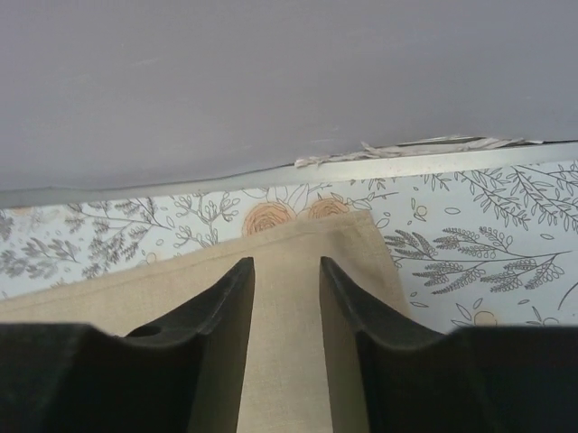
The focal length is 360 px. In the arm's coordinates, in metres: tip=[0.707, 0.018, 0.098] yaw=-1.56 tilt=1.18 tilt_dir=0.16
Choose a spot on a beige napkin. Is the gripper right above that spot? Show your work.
Beige napkin: at (285, 397)
Spot straight below the gripper: (329, 284)
Offset right in the picture ≈ -0.029 m
Offset up in the picture ≈ -0.066 m
Picture right, in the arm's axes = (cos(yaw), sin(yaw)) = (cos(-1.56), sin(-1.56)) = (0.011, -1.000)
Picture up, in the arm's axes = (-sin(yaw), cos(yaw)) = (1.000, 0.011)
Move = offset right × picture right + offset up × picture up = -0.029 × (0.011, -1.000) + (-0.066) × (1.000, 0.011) = (-0.066, 0.028) m
Goal = tip + move = (0.707, 0.018) + (-0.066, 0.028) = (0.641, 0.046) m
Length of the move = √((-0.066)² + 0.028²) = 0.072 m
Lined up (within 0.02 m)? 0.072 ≥ 0.02, so no
